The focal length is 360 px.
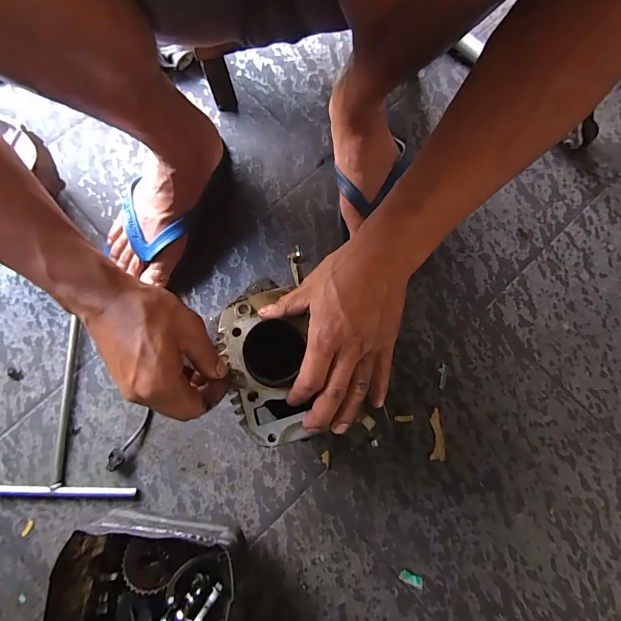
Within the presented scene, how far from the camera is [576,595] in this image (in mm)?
394

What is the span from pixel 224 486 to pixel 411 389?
0.253 meters

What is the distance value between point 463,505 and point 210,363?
0.338 m

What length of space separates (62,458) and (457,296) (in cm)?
52.5

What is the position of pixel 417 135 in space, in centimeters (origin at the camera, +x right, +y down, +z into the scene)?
(15.6, -25.5, 51.9)

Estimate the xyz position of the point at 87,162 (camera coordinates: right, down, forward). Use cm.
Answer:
(-31.7, -21.2, 51.5)

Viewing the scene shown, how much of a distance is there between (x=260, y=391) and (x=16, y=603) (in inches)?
15.04

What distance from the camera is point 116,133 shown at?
526mm

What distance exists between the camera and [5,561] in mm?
412

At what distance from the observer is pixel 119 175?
0.514 m

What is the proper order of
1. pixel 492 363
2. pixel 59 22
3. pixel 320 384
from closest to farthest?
pixel 59 22 < pixel 320 384 < pixel 492 363

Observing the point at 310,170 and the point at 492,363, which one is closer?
the point at 492,363

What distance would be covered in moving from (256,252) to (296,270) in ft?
0.347

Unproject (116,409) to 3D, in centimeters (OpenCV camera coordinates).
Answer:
(-23.9, 12.2, 44.6)

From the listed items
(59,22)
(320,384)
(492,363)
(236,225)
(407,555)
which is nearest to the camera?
(59,22)

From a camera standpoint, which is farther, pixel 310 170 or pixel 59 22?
pixel 310 170

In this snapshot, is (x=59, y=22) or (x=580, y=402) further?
(x=580, y=402)

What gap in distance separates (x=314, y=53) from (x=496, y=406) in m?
0.573

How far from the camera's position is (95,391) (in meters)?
0.452

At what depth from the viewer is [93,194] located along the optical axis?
0.507 meters

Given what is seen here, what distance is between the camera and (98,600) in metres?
0.377

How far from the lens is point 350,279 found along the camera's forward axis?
284 millimetres

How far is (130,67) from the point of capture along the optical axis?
0.848 feet
